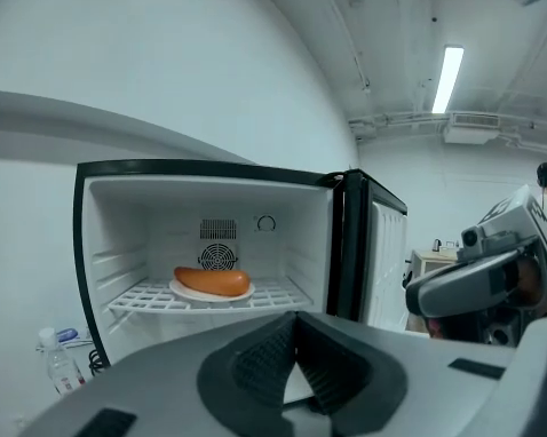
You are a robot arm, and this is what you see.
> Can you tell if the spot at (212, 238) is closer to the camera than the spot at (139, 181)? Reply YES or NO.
NO
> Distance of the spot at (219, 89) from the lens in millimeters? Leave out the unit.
678
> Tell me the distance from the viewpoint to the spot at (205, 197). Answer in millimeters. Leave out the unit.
322
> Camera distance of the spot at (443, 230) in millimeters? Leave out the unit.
2109
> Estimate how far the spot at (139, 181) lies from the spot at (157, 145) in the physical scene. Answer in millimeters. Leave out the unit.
513
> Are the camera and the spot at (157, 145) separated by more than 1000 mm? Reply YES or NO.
NO
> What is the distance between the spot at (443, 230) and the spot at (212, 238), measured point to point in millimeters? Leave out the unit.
3439
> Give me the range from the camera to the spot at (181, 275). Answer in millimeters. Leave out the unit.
323
